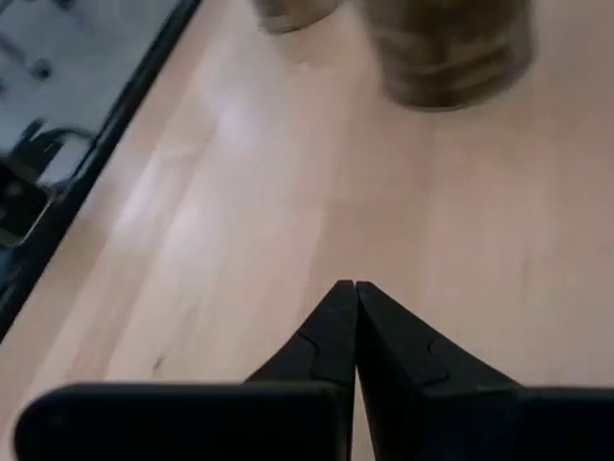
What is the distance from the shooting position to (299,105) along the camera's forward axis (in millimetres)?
246

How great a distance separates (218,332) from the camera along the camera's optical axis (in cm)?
18.3

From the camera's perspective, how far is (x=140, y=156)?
0.291 meters

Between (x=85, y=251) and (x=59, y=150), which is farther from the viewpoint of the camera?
(x=59, y=150)

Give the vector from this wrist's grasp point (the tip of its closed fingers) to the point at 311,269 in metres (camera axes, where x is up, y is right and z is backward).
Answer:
(0.001, -0.012, -0.071)

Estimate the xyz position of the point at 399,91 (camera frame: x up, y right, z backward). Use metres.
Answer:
(0.069, 0.046, -0.204)

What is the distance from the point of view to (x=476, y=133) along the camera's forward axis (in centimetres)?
18.3

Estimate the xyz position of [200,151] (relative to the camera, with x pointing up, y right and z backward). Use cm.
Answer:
(5.0, -6.7, -26.4)

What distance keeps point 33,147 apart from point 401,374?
299 mm

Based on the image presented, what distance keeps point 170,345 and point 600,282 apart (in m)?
0.171

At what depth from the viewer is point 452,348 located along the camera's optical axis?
6.9 centimetres

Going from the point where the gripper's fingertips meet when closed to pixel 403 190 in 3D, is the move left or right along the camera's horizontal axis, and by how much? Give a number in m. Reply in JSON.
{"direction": "right", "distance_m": 0.029}

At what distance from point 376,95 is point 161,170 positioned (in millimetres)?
143

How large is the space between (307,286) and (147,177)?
15.3 cm

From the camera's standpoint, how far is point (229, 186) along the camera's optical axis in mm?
233

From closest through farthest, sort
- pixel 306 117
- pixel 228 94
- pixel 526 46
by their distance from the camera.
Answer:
pixel 526 46 → pixel 306 117 → pixel 228 94

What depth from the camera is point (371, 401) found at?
8.6 cm

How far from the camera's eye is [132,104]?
338mm

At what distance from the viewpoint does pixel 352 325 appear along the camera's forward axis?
0.078 m

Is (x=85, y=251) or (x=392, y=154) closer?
(x=392, y=154)

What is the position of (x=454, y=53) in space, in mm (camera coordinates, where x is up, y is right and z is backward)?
(74, 62, -171)

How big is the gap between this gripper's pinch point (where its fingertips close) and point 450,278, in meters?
0.059

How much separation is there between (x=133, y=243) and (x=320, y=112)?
0.131 metres

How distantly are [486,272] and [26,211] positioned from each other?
0.267 m

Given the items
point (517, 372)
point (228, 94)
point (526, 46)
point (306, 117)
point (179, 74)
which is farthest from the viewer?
point (179, 74)

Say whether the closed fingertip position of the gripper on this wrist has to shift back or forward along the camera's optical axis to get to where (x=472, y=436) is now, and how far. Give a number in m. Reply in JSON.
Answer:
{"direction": "back", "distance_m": 0.066}

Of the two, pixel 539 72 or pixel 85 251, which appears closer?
pixel 539 72
